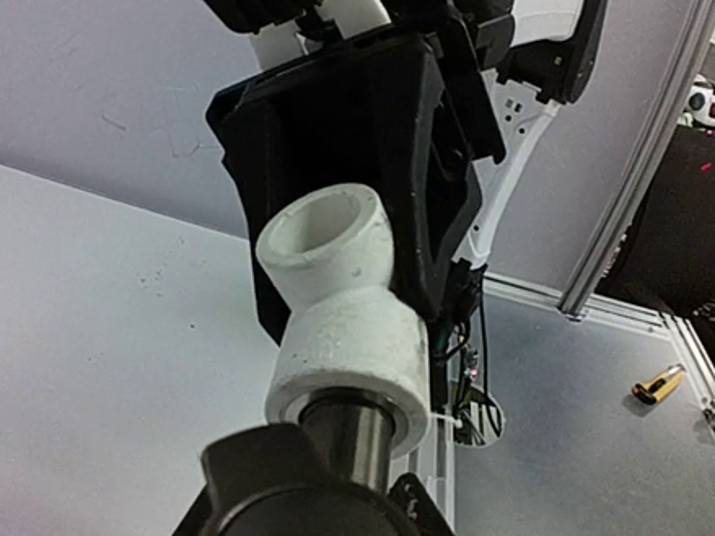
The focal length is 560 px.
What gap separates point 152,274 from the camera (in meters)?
0.679

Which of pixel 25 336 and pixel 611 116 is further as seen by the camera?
pixel 611 116

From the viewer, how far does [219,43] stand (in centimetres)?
67.8

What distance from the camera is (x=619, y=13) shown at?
1.964ft

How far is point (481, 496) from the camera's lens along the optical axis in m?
0.525

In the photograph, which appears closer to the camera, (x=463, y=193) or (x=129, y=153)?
(x=463, y=193)

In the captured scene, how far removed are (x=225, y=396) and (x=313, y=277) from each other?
0.466 metres

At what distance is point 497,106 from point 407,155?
0.415 metres

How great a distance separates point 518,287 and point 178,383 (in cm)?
53.0

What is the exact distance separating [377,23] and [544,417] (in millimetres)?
572

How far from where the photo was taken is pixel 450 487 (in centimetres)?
52.4

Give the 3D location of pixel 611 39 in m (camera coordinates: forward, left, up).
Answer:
(0.619, -0.331, 0.282)

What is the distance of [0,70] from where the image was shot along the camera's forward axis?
2.362 ft

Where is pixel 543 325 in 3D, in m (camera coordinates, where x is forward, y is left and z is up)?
(0.798, -0.277, -0.088)

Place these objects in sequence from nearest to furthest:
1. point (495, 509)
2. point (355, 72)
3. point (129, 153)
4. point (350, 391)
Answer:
point (350, 391)
point (355, 72)
point (495, 509)
point (129, 153)

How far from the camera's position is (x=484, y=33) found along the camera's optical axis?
0.268m

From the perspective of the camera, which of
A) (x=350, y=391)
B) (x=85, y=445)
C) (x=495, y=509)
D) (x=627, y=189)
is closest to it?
(x=350, y=391)

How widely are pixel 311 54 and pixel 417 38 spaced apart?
0.043 meters

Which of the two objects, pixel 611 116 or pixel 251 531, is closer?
pixel 251 531

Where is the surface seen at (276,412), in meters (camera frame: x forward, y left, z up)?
(0.120, 0.018, -0.032)

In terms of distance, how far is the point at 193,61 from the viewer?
694 mm

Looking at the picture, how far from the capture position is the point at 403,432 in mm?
121

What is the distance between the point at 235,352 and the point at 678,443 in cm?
59.2
